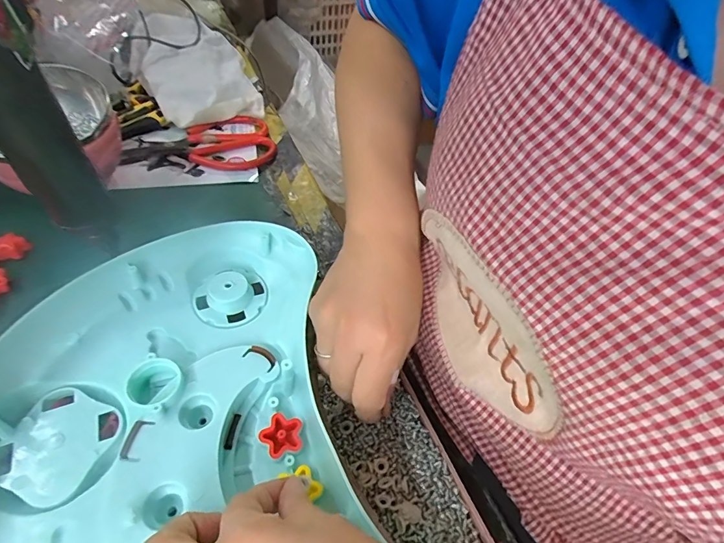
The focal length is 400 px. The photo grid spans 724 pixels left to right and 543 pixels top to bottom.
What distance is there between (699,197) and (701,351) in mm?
47

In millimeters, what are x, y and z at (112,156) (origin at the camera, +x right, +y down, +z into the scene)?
(-249, -115, 401)

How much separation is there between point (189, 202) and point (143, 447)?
276 millimetres

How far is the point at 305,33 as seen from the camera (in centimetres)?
123.2

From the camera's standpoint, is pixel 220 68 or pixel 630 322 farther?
pixel 220 68

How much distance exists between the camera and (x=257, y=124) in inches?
20.52

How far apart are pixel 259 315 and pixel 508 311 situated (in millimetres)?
185

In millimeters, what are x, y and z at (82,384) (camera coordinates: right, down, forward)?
(-175, 71, 251)

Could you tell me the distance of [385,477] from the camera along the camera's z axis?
0.856 feet

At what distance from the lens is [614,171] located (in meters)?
0.138

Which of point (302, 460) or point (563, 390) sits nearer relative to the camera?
point (563, 390)

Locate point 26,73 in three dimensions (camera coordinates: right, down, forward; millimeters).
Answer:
(-180, -106, 215)

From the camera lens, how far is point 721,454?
121 millimetres

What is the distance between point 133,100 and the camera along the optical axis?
51.5 cm

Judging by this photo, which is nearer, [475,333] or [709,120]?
[709,120]

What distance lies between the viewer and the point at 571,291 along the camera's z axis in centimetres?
14.8

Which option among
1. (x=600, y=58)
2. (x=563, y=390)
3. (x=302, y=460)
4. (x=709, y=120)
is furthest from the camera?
(x=302, y=460)

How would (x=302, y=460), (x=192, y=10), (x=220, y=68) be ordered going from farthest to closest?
(x=192, y=10) > (x=220, y=68) > (x=302, y=460)

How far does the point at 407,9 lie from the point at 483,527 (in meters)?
0.346

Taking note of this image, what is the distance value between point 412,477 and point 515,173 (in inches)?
8.04

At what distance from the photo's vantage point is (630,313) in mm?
137

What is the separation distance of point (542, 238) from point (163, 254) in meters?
0.252

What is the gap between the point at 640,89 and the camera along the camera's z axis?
0.420 ft
